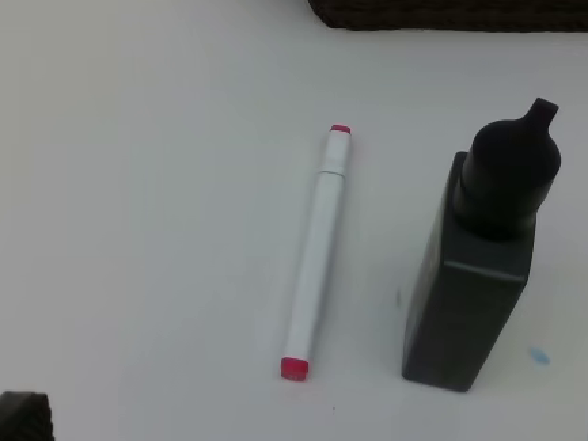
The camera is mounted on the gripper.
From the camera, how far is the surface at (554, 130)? 49.1 centimetres
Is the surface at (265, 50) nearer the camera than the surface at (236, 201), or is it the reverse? the surface at (236, 201)
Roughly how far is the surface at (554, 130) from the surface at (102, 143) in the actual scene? 26.5 centimetres
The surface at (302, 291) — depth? 41.1 centimetres
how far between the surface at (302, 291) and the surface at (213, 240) 5.7 centimetres
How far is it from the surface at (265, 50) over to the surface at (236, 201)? 11.9 centimetres
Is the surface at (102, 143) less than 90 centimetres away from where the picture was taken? yes
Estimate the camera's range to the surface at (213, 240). 43.4 centimetres
